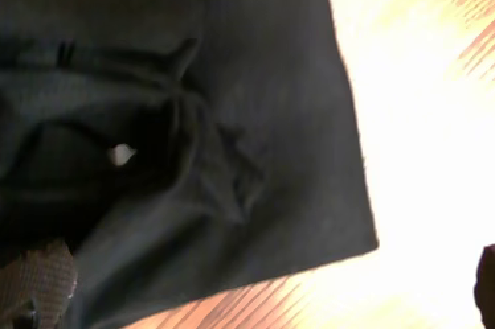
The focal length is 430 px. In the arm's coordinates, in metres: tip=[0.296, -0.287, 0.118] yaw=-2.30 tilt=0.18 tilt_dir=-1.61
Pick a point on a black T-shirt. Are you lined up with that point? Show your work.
Black T-shirt: pixel (102, 102)
Going straight down, the gripper lands at: (240, 99)
Error right in the picture ≈ -0.054 m
Error up in the picture ≈ 0.009 m
Picture right, in the arm's axes = (cos(yaw), sin(yaw)) = (cos(-2.30), sin(-2.30)) = (-0.666, -0.746)
Picture up, in the arm's axes = (-sin(yaw), cos(yaw)) = (0.746, -0.666)
Move = error right * picture right + error up * picture up = -0.054 * (-0.666, -0.746) + 0.009 * (0.746, -0.666) = (0.043, 0.034) m
Target = tip + move = (0.296, -0.287) + (0.043, 0.034) = (0.339, -0.253) m
Length of the move = sqrt(0.043^2 + 0.034^2) = 0.055 m
Lined up (within 0.02 m)? 0.055 >= 0.02, so no
